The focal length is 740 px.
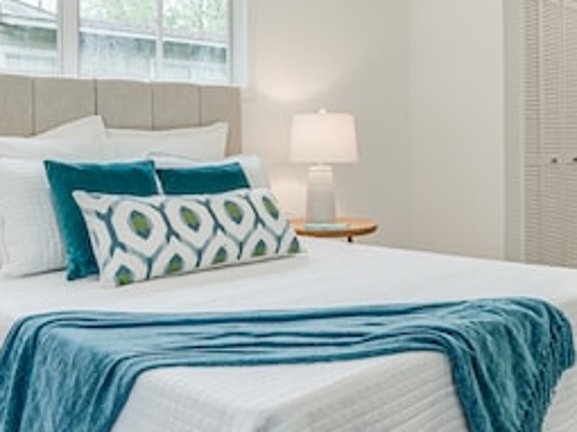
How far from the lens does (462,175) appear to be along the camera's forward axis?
449 centimetres

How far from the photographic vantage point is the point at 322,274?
243cm

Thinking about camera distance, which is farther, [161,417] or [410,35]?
[410,35]

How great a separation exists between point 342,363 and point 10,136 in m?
1.92

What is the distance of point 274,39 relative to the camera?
3.95 m

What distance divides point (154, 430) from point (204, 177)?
5.00 feet

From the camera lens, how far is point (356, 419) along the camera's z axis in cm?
141

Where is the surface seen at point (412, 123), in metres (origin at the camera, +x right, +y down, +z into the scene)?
(0.82, -0.61, 4.74)

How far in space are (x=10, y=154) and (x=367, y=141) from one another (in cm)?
234

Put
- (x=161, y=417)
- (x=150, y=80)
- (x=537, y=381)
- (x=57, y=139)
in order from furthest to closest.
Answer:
1. (x=150, y=80)
2. (x=57, y=139)
3. (x=537, y=381)
4. (x=161, y=417)

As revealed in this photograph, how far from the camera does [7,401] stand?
1.85 metres

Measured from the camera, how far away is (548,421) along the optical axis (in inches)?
75.1

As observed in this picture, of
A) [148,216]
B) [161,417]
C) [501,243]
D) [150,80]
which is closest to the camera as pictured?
[161,417]

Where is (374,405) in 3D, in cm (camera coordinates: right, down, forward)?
(17, 36, 144)

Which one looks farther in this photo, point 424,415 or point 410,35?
point 410,35

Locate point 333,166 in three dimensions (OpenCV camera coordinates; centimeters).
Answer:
(28, -30, 435)

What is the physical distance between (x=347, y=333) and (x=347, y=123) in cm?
223

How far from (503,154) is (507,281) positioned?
2.25 meters

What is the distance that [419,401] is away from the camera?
1539 mm

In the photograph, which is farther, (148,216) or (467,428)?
(148,216)

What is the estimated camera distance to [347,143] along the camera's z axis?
3783 millimetres

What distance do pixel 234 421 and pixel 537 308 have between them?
953 mm

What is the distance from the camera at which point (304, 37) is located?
4093 mm
